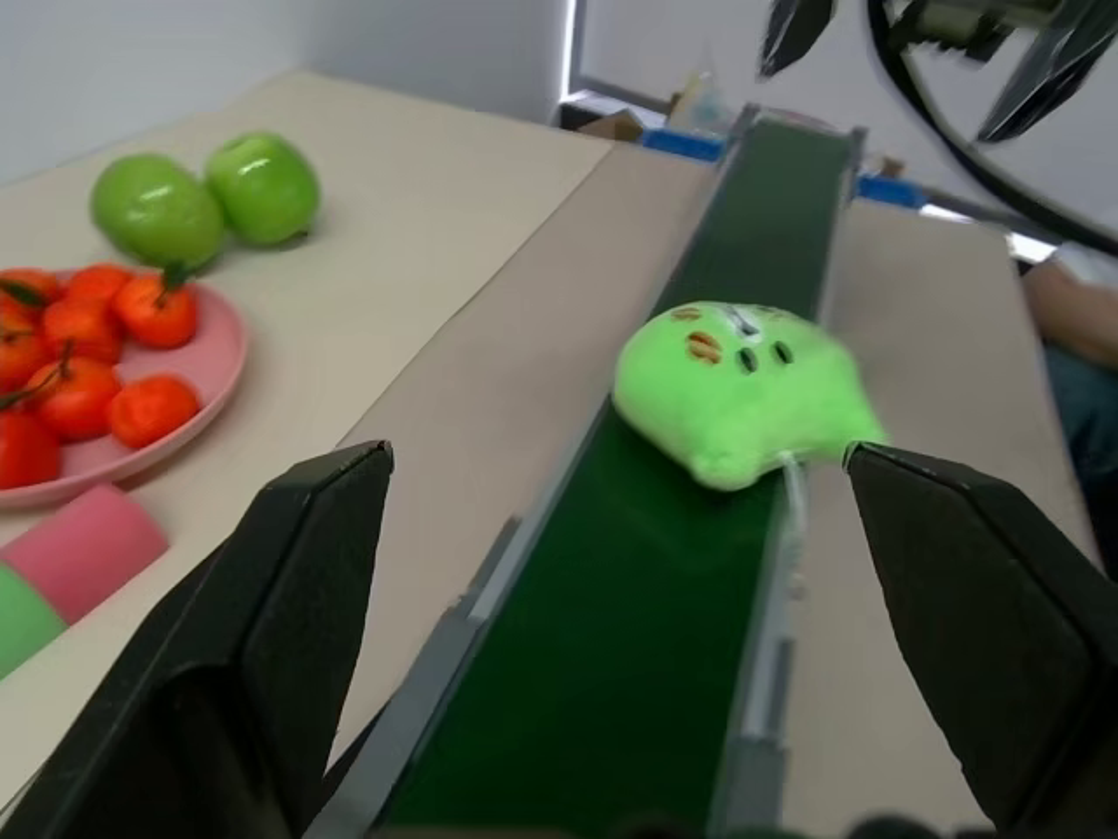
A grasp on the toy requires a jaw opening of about 9 centimeters.
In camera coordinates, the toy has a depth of 25 centimeters.
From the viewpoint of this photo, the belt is 22 centimeters away.
